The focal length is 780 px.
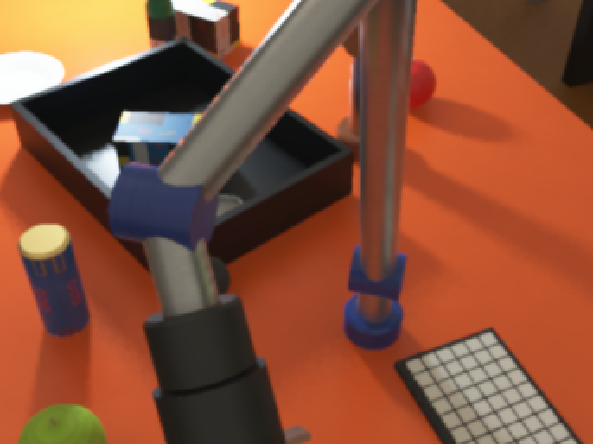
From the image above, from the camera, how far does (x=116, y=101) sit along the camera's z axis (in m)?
1.239

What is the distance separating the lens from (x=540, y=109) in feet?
4.127

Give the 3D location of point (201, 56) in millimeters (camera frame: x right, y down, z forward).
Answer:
(-149, -261, 1236)

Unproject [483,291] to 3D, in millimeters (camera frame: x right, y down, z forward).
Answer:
(233, 86, 960)

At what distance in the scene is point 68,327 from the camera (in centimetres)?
89.5

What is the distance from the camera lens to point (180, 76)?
4.259 ft

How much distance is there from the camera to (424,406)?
81.9 centimetres

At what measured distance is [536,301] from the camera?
3.107ft

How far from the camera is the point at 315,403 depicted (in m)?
0.839

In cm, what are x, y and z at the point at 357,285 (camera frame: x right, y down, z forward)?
(6.5, 6.9, 83.5)

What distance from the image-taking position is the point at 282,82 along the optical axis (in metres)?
0.494

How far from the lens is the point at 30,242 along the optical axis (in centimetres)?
83.1
